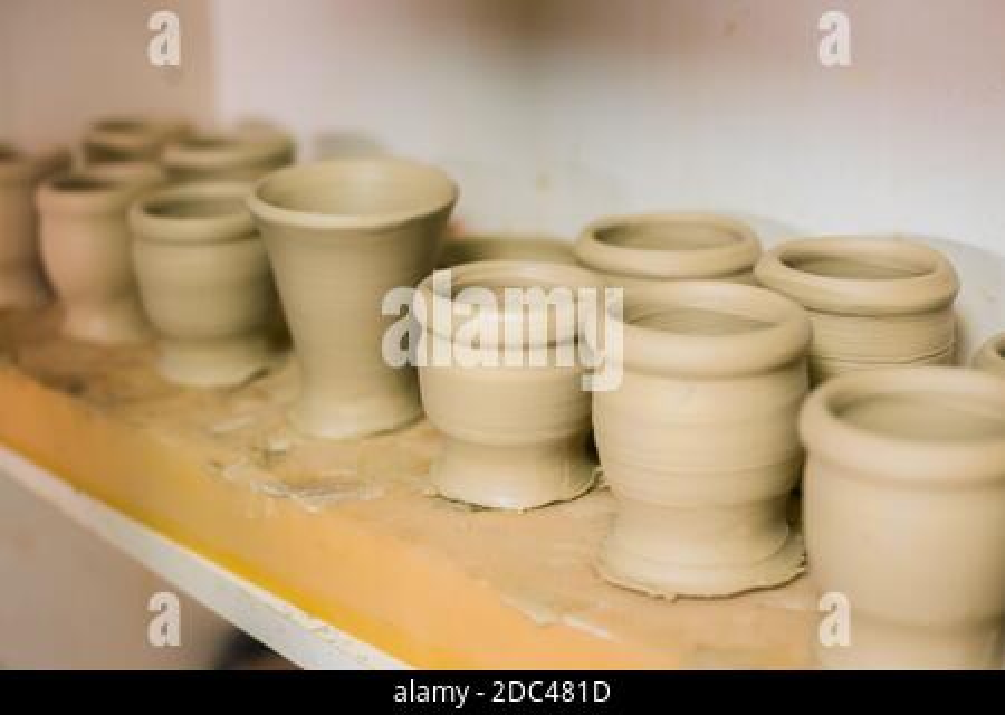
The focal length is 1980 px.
Input: Determine the physical width of the goblet-shaped clay cup at pixel (704, 441). Reply in plain English.
Output: The width of the goblet-shaped clay cup at pixel (704, 441) is 6.9 centimeters.
Input: Which one is physically bigger: the goblet-shaped clay cup at pixel (704, 441), or the cup rim at pixel (349, 217)? Reply in plain English.
Output: Comparing the real dimensions of the goblet-shaped clay cup at pixel (704, 441) and the cup rim at pixel (349, 217), the bigger is the goblet-shaped clay cup.
Input: What's the biggest dimension of the cup foot at pixel (700, 575)? Reply in plain English.
Output: The true length of the cup foot at pixel (700, 575), not its pixel size, is 7.0 centimeters.
Input: How far from the camera would you say the goblet-shaped clay cup at pixel (704, 441) is? Reply in plain English.
Output: The goblet-shaped clay cup at pixel (704, 441) appears at a camera distance of 65.4 centimeters.
